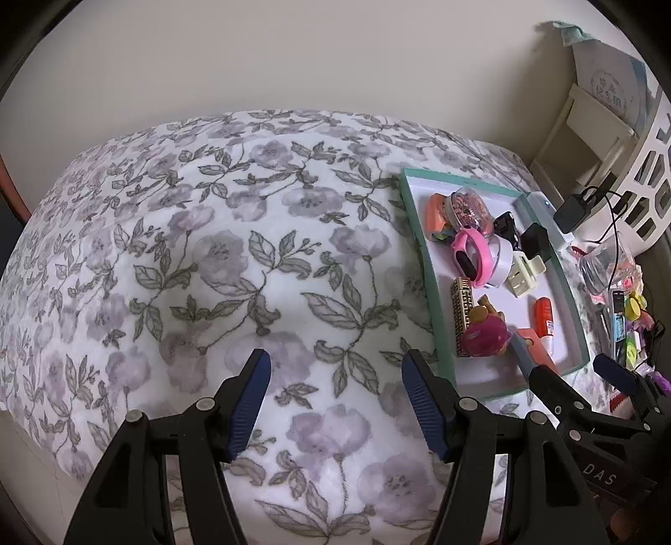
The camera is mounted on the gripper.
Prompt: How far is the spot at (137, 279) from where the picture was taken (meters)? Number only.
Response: 0.235

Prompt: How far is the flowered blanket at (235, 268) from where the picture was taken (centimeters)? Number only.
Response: 25.2

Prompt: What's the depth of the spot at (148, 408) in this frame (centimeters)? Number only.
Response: 17.5

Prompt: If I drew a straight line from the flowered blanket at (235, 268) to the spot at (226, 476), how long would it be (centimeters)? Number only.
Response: 20.1

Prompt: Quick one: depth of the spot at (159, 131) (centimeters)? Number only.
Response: 40.5

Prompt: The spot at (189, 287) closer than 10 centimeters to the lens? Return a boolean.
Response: false

